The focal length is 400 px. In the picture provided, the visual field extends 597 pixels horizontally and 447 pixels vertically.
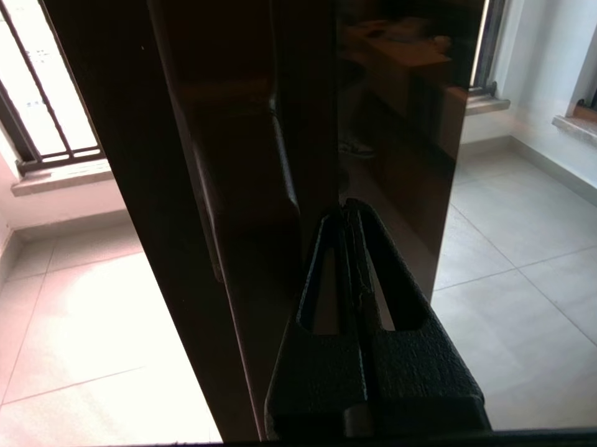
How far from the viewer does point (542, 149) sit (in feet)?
6.13

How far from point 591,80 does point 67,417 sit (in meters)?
2.21

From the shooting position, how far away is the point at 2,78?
57.42 inches

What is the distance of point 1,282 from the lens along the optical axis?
150.2cm

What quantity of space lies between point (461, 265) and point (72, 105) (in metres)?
1.61

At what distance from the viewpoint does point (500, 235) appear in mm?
1565

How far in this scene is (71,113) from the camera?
160.5 cm

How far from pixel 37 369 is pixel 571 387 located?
5.144 feet

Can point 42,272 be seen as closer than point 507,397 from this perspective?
No

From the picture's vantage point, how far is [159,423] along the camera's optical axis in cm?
111.4

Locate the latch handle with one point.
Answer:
[250,180]

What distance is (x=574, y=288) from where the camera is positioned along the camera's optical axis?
1344 mm

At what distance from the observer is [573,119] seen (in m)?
1.67

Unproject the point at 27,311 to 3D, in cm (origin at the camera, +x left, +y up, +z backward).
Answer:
(93.5, -30.3, -140.8)

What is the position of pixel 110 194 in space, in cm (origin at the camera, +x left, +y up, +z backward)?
(78.5, 12.5, -170.6)

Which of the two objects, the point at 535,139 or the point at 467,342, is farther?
the point at 535,139

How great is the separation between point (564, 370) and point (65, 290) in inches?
65.34
